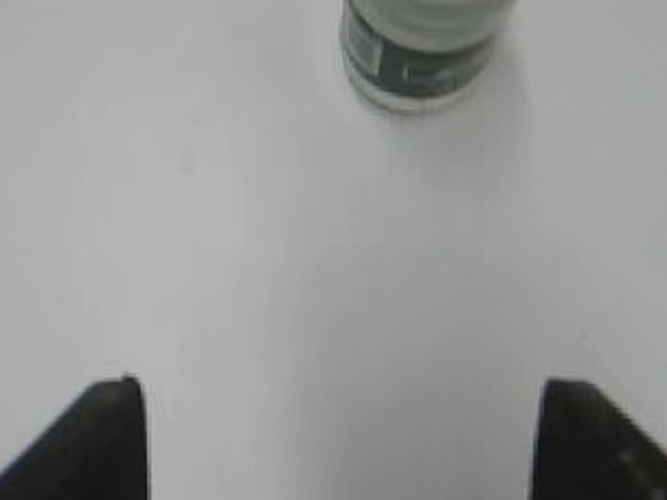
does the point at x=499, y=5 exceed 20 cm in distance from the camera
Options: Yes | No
Yes
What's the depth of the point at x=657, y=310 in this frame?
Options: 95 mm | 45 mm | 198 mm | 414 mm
414 mm
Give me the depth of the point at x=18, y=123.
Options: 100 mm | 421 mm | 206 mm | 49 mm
421 mm
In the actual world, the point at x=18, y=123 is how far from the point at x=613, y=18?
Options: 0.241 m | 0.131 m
0.241 m
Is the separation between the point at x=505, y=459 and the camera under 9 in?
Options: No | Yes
No
